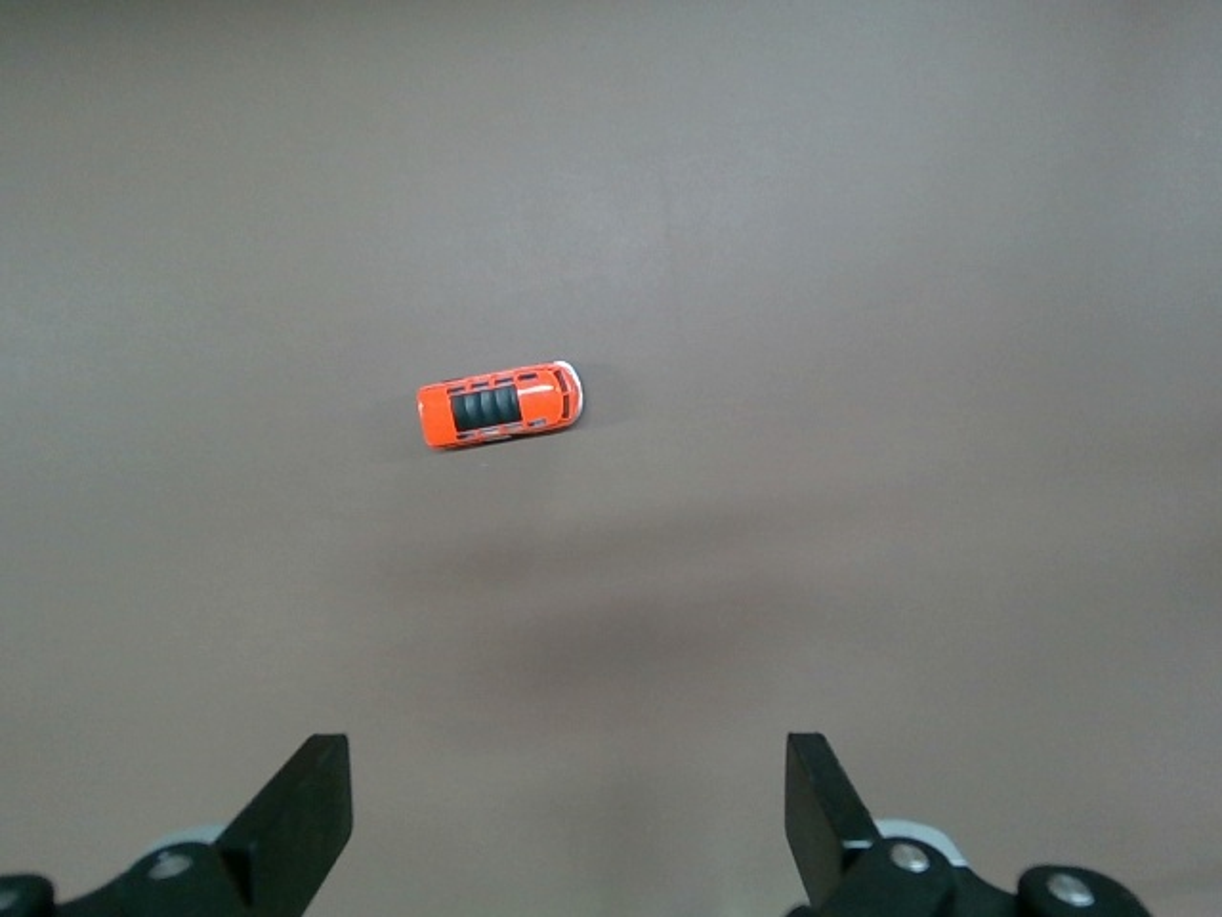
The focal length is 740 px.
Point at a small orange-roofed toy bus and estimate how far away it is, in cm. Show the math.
Pixel: (527, 400)
Endpoints: (420, 419), (581, 391)
Size in the image = sqrt((581 - 420)**2 + (419 - 391)**2) = 163 px
Physical size ~ 12.4 cm
Distance = focal length * physical size / size in the image = 740 * 12.4 / 163 = 56.3 cm
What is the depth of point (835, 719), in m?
0.64
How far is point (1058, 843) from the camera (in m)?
0.65
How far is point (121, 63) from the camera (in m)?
0.57
